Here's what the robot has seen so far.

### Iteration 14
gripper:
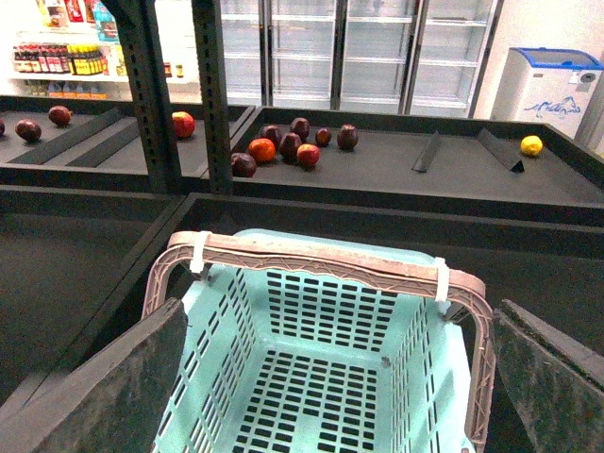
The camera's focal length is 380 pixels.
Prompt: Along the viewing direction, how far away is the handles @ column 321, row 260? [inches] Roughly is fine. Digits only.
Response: 12

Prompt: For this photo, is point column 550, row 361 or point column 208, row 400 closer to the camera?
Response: point column 550, row 361

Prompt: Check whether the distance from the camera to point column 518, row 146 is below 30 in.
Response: No.

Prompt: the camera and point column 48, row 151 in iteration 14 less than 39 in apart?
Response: No.

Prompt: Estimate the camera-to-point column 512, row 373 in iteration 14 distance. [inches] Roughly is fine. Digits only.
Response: 4


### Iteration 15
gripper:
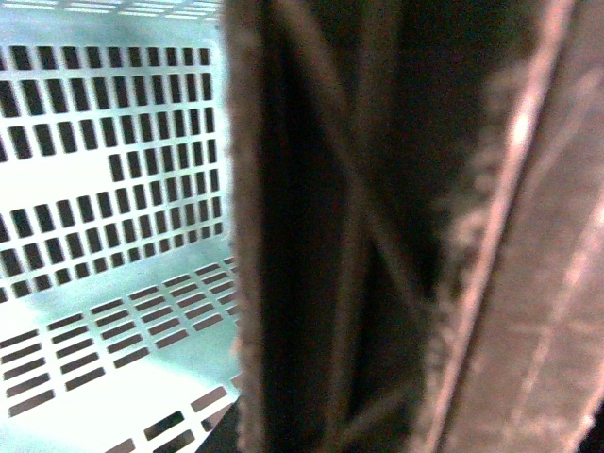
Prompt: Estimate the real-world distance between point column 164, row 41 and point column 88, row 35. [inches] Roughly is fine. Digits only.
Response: 2

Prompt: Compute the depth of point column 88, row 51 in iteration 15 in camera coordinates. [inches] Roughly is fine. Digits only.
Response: 9

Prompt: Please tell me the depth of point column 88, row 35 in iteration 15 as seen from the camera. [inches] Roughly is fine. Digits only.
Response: 9

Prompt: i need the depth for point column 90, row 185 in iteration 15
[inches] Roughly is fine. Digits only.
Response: 10

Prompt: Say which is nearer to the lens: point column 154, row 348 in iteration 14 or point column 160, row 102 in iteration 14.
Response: point column 154, row 348 in iteration 14

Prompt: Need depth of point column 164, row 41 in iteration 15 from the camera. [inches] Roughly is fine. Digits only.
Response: 10

